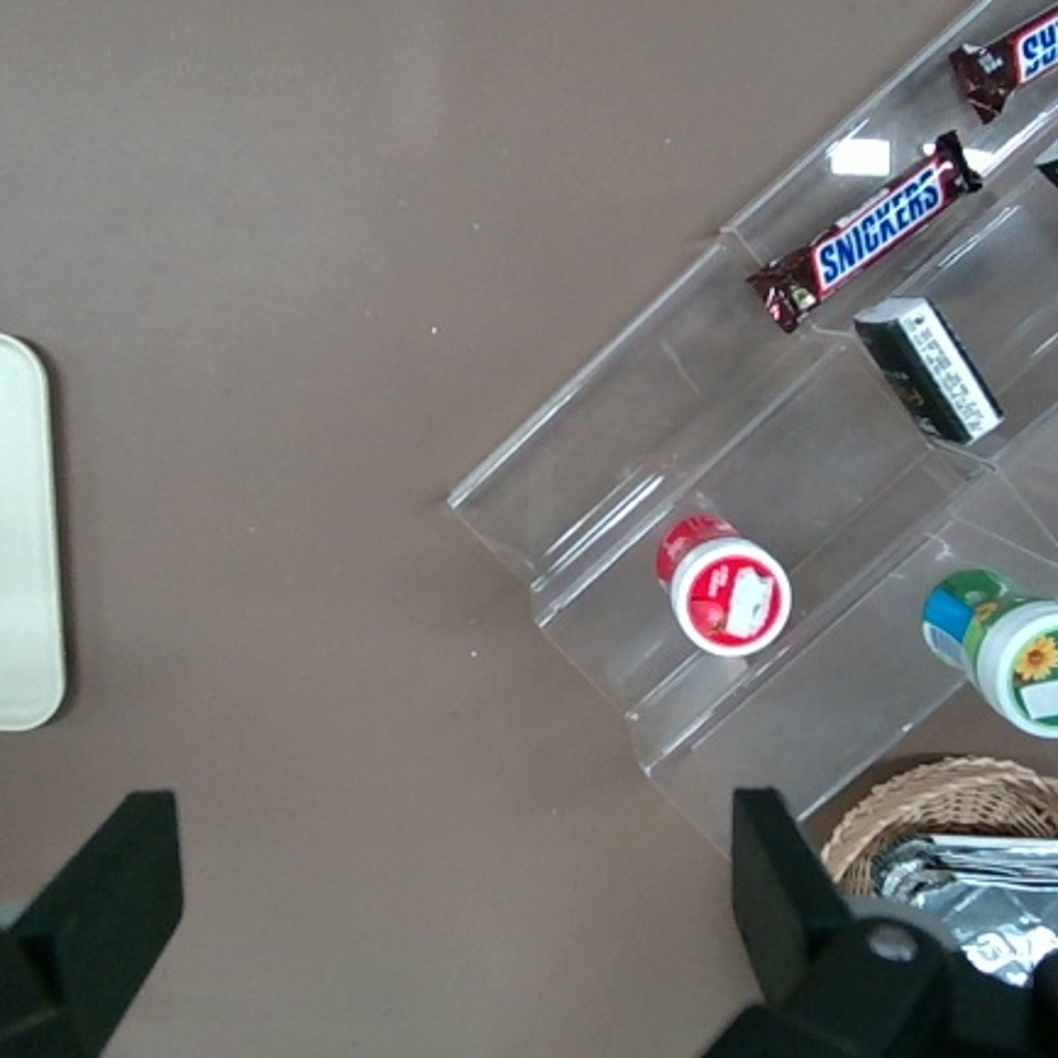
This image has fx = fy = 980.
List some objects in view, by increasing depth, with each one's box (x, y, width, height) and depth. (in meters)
- white red-lidded cup: [657, 516, 135, 141], 0.402 m
- black small box: [853, 298, 149, 147], 0.429 m
- chocolate candy bar: [748, 132, 234, 200], 0.504 m

